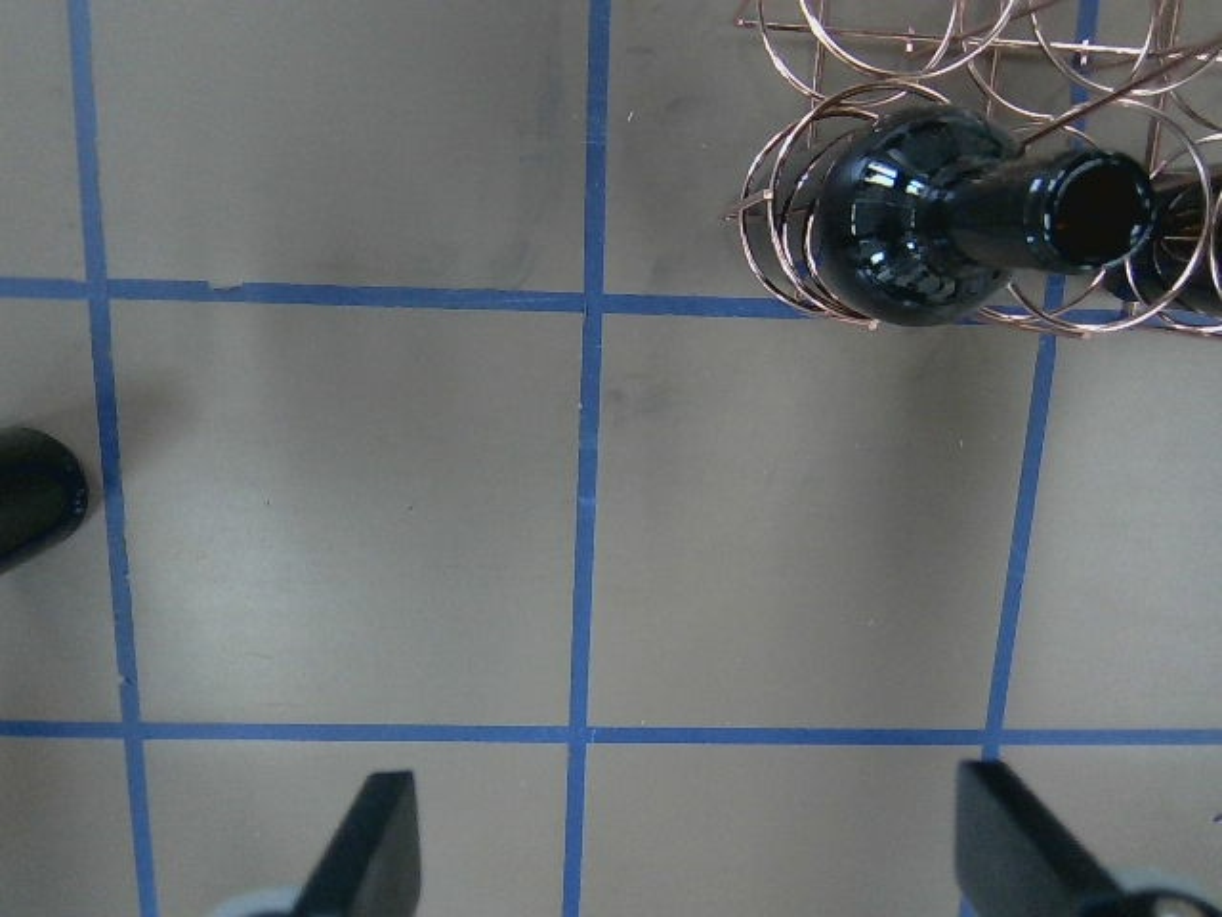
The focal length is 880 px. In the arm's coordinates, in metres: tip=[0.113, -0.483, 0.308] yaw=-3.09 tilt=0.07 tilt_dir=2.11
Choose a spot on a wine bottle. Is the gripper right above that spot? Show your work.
Wine bottle: pixel (44, 491)
Where the gripper would land: (620, 479)
Gap right in the image ≈ -0.274 m
Gap up in the image ≈ 0.008 m
Image right, in the arm's axes = (cos(yaw), sin(yaw)) = (cos(-3.09), sin(-3.09)) = (-0.999, -0.052)
Image up, in the arm's axes = (-sin(yaw), cos(yaw)) = (0.052, -0.999)
Move = gap right × image right + gap up × image up = -0.274 × (-0.999, -0.052) + 0.008 × (0.052, -0.999) = (0.274, 0.006) m
New position = tip + move = (0.113, -0.483) + (0.274, 0.006) = (0.387, -0.477) m
Distance to move = √(0.274² + 0.006²) = 0.274 m
Lined up (within 0.02 m)? 0.274 ≥ 0.02, so no
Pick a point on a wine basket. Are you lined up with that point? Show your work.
Wine basket: pixel (1016, 62)
Where the gripper would land: (620, 479)
Gap right in the image ≈ 0.197 m
Gap up in the image ≈ 0.204 m
Image right, in the arm's axes = (cos(yaw), sin(yaw)) = (cos(-3.09), sin(-3.09)) = (-0.999, -0.052)
Image up, in the arm's axes = (-sin(yaw), cos(yaw)) = (0.052, -0.999)
Move = gap right × image right + gap up × image up = 0.197 × (-0.999, -0.052) + 0.204 × (0.052, -0.999) = (-0.186, -0.214) m
New position = tip + move = (0.113, -0.483) + (-0.186, -0.214) = (-0.073, -0.697) m
Distance to move = √((-0.186)² + (-0.214)²) = 0.284 m
Lined up (within 0.02 m)? 0.284 ≥ 0.02, so no
